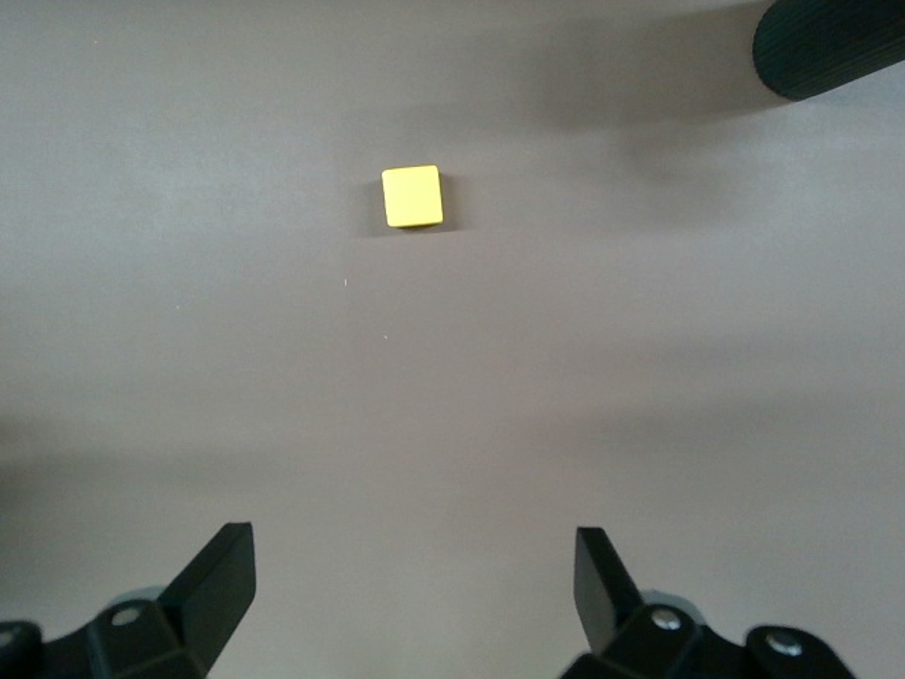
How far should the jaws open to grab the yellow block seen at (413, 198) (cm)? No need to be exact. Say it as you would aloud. Five centimetres
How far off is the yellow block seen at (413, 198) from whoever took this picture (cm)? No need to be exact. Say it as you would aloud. Forty-nine centimetres
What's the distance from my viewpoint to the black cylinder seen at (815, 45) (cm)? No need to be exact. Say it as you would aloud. Forty-two centimetres
